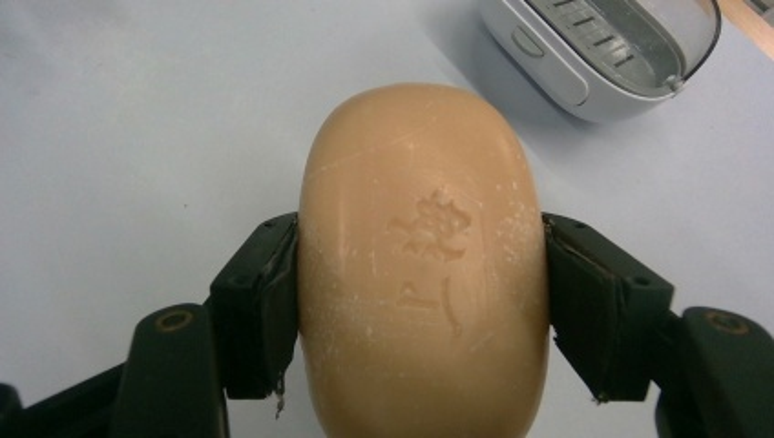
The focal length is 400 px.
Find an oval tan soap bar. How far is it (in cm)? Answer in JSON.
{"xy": [422, 294], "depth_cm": 6.9}
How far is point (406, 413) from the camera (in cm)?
6.9
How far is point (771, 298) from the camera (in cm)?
21.9
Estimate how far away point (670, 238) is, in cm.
22.4
